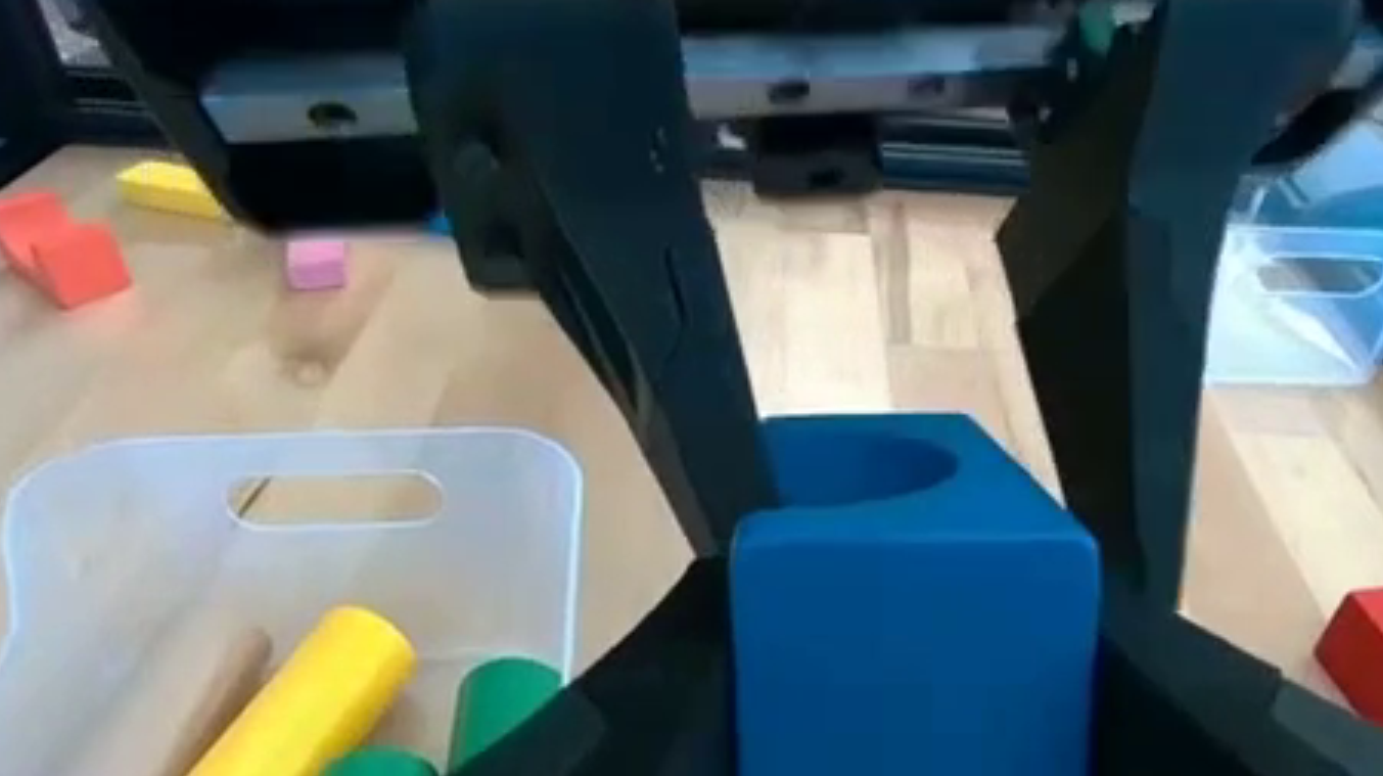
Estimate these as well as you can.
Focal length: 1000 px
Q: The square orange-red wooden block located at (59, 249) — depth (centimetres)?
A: 44.1 centimetres.
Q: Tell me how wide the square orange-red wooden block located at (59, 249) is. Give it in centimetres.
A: roughly 4.3 centimetres
